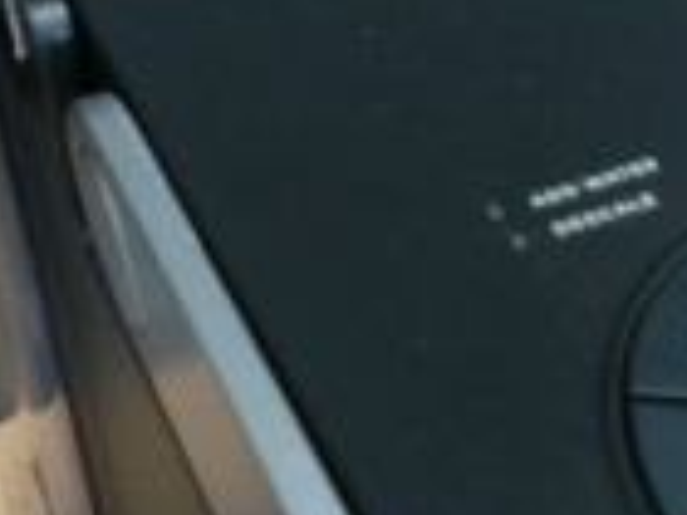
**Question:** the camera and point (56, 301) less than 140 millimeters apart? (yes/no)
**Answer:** No

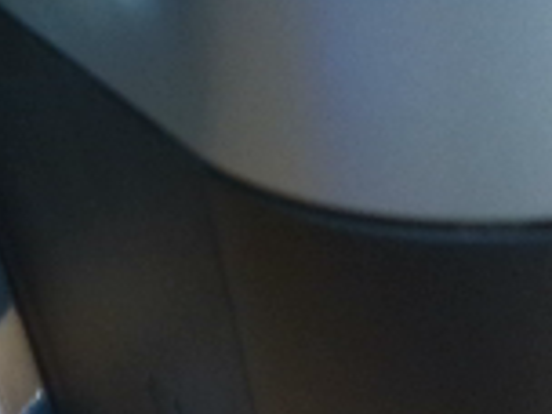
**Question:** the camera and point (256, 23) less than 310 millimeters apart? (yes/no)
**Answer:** Yes

